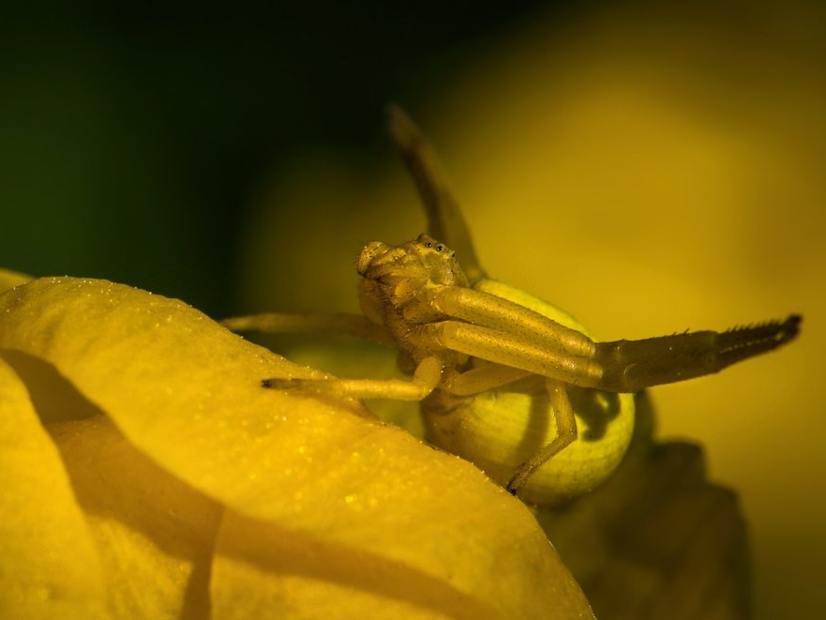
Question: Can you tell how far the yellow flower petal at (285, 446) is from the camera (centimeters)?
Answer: Roughly 4.1 centimeters from the viewpoint.

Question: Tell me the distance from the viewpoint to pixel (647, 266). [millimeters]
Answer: It's roughly 55 millimeters from the lens.

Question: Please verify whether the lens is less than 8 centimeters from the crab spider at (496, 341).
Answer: Yes.

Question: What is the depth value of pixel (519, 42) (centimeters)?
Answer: 5.8 centimeters.

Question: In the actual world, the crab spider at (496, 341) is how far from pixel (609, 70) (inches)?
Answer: Approximately 0.5 inches.

